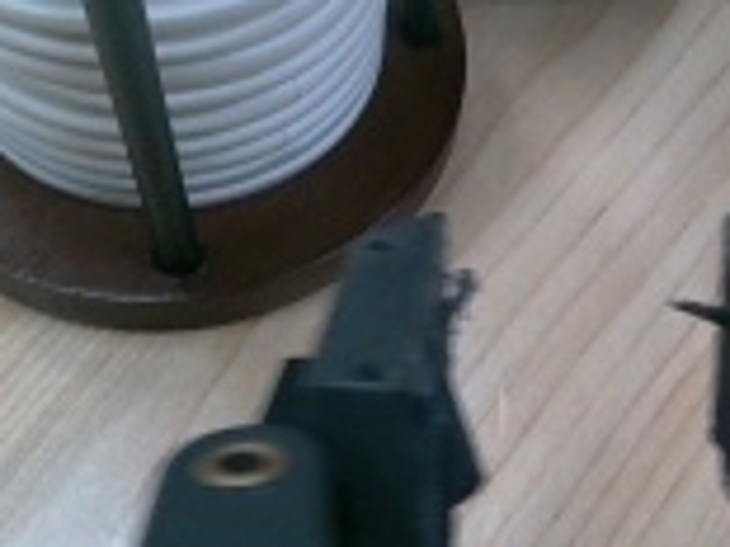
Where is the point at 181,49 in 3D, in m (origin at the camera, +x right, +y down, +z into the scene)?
(-0.024, -0.030, 0.142)

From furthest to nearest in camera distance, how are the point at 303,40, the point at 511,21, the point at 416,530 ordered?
the point at 511,21, the point at 303,40, the point at 416,530

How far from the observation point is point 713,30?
214 mm

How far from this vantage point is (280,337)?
177mm

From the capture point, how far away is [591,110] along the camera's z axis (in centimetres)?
20.3

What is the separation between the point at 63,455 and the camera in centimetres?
16.7

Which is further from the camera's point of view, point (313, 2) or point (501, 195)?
point (501, 195)

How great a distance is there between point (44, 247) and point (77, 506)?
0.138 ft

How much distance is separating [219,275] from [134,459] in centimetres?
3.2

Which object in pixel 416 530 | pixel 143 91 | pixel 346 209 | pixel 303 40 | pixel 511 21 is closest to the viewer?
pixel 416 530

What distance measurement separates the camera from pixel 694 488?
16.4cm

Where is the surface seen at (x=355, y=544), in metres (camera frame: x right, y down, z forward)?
(-0.001, 0.021, 0.080)

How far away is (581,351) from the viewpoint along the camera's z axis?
0.18 m

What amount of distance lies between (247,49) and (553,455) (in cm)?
8.0

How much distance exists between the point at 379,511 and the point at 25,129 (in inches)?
4.17

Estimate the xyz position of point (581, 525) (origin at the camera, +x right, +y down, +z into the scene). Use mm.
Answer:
(35, 40, 161)

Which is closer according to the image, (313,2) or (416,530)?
(416,530)

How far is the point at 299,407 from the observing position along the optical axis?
80 millimetres

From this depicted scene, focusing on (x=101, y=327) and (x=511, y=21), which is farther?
(x=511, y=21)

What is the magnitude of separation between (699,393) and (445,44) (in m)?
0.08

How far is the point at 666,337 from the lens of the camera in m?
0.18

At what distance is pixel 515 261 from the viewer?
0.608 feet

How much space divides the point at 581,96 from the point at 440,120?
3.5 cm
